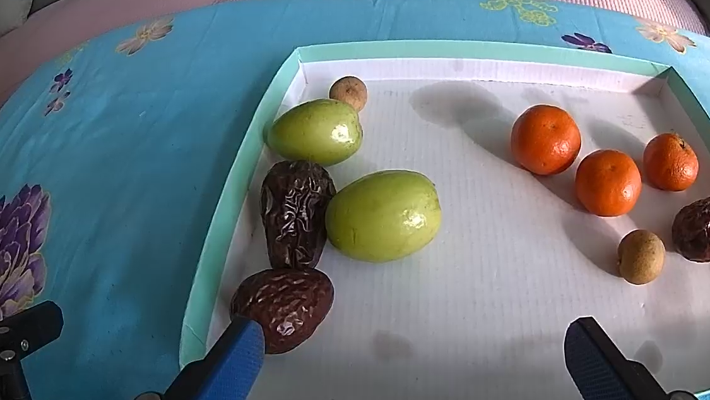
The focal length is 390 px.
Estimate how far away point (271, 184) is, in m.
0.175
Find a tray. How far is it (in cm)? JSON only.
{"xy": [450, 333], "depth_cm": 16.3}
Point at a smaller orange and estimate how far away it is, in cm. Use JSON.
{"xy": [671, 159], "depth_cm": 18.7}
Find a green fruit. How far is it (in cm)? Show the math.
Location: (383, 216)
Opposite edges: (326, 227), (439, 205)
Apparent size = sqrt((439 - 326)^2 + (227 - 205)^2) = 115 px
Physical size ≈ 4.9 cm
Distance from the camera = focal length * physical size / apparent size = 390 * 4.9 / 115 = 16.6 cm
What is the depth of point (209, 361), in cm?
7.8
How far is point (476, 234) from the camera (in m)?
0.191
